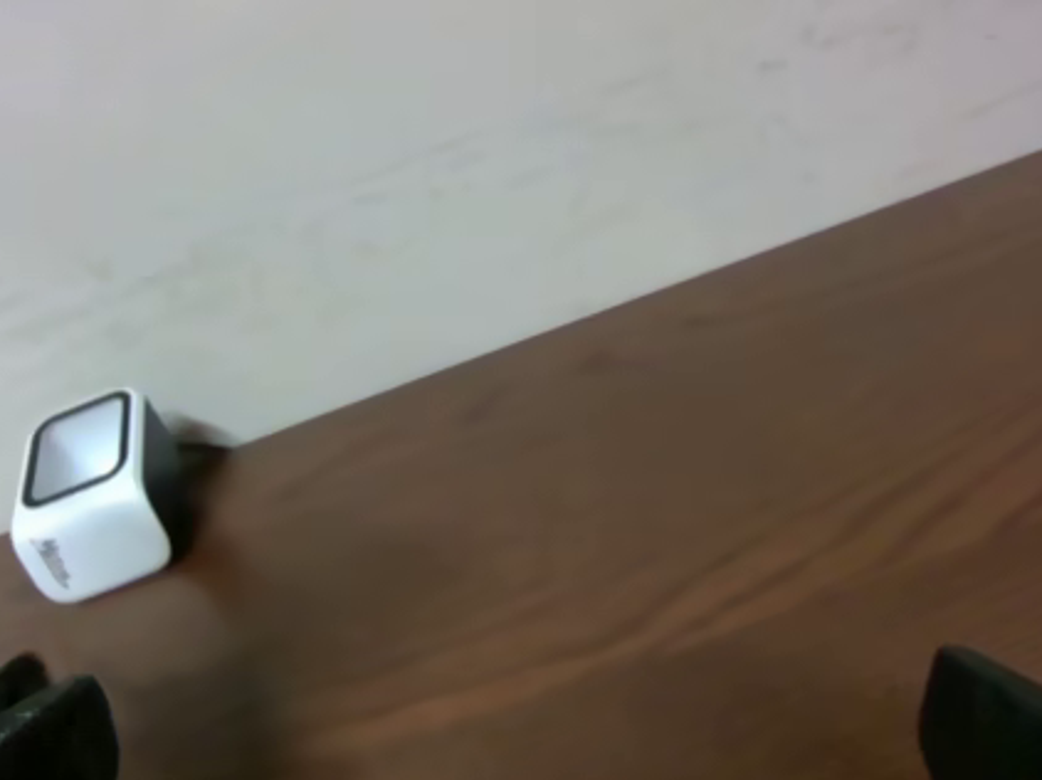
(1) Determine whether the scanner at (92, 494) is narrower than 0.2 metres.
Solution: Yes
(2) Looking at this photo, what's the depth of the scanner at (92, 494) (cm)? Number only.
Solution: 47.9
